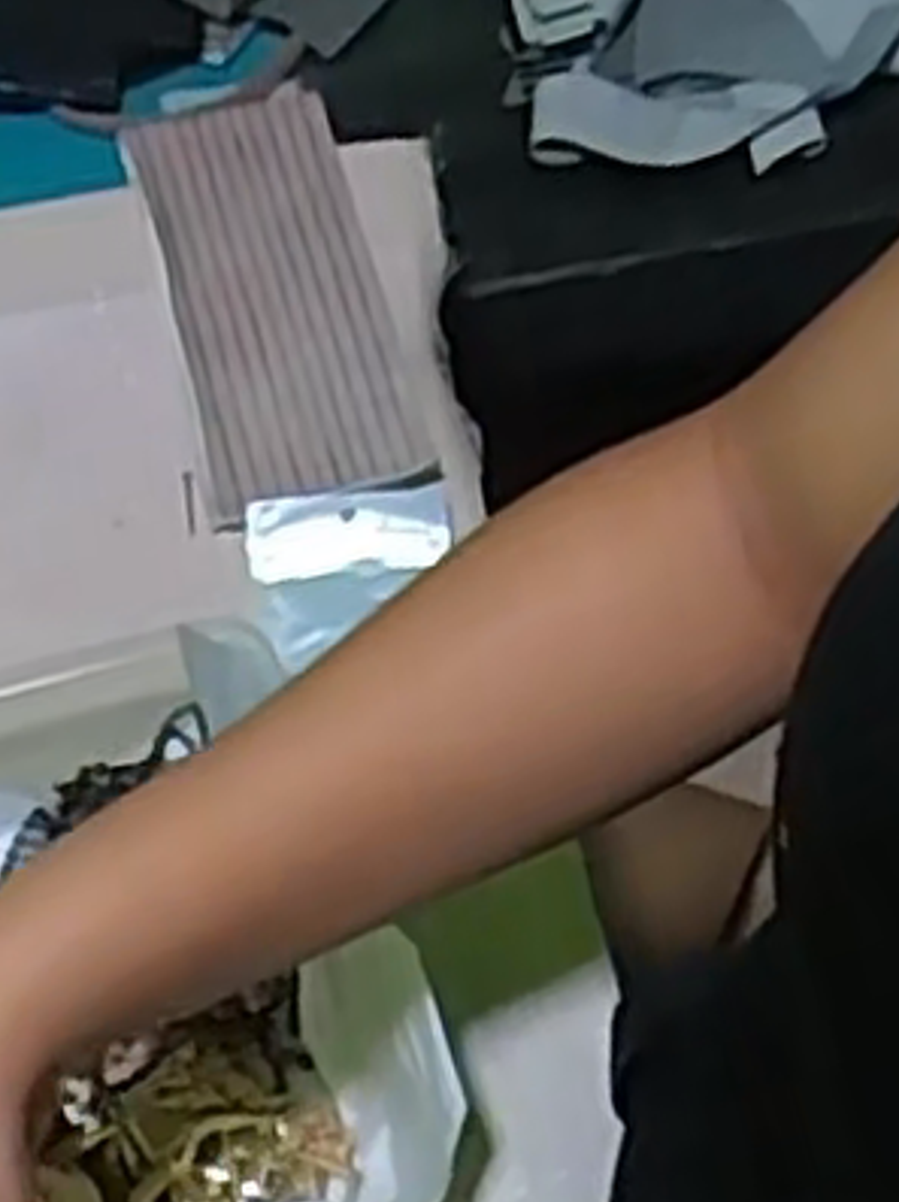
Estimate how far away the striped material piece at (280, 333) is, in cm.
72.2
